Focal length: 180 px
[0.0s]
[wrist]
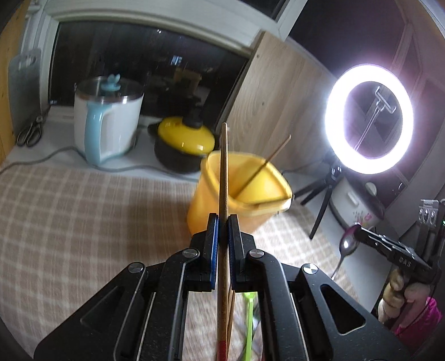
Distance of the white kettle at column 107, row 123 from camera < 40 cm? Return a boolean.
True
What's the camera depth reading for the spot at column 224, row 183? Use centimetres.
Along the camera's viewing axis, the spot at column 224, row 183 is 14.1 cm out.
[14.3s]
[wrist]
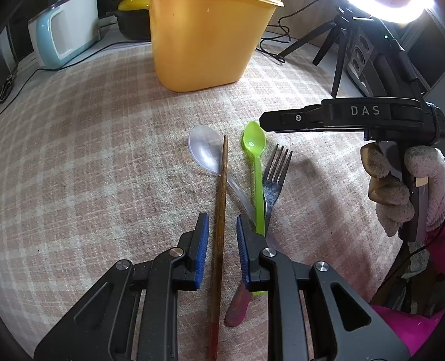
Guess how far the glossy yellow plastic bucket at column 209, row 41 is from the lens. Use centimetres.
The range from the camera to the glossy yellow plastic bucket at column 209, row 41 is 13.3 cm.
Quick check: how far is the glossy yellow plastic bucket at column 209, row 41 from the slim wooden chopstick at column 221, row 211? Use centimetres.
Taking depth into account, the glossy yellow plastic bucket at column 209, row 41 and the slim wooden chopstick at column 221, row 211 are 16.6 cm apart.
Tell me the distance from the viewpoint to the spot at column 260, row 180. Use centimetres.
The spot at column 260, row 180 appears at a camera distance of 16.5 cm.
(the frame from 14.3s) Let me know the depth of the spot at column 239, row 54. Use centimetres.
The distance between the lens and the spot at column 239, row 54 is 16.9 cm.
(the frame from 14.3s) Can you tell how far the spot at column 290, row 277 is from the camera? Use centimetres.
The distance between the lens and the spot at column 290, row 277 is 6.0 cm.
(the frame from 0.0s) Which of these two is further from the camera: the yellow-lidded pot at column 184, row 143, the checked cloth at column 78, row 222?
Seen from the camera, of the yellow-lidded pot at column 184, row 143 and the checked cloth at column 78, row 222 the further one is the yellow-lidded pot.
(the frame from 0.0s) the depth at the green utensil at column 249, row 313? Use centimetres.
In camera coordinates, the green utensil at column 249, row 313 has a depth of 22.3 cm.
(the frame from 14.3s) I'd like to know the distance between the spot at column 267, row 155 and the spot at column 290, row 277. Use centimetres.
The estimated distance from the spot at column 290, row 277 to the spot at column 267, row 155 is 14.5 cm.
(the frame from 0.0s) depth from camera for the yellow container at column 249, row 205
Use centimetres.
The yellow container at column 249, row 205 appears at a camera distance of 21.3 cm.
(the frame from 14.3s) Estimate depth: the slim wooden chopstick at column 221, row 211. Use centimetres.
Measured from the camera, the slim wooden chopstick at column 221, row 211 is 15.3 cm away.
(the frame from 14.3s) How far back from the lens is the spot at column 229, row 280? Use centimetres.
The camera's distance to the spot at column 229, row 280 comes out to 13.2 cm.
